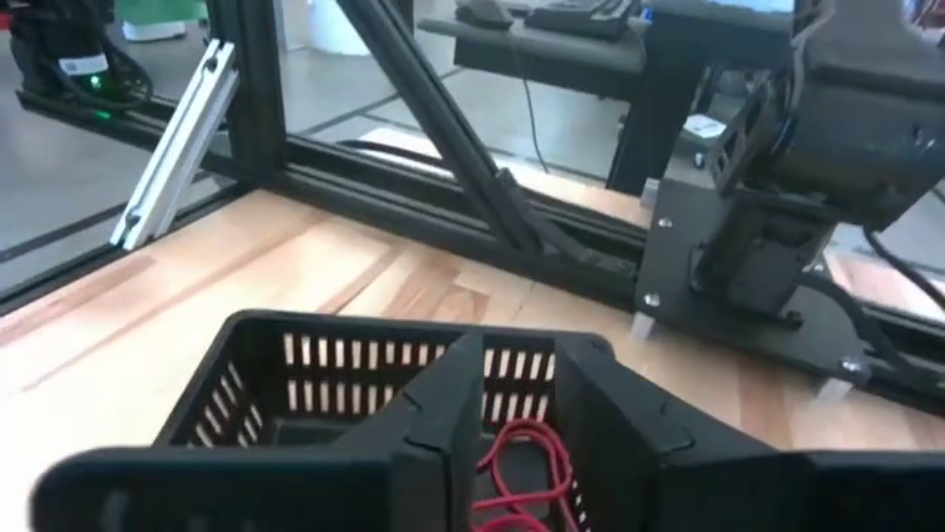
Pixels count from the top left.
For the fingers to line up with the small black slatted plastic bin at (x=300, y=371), the hand should shift 84 mm left.
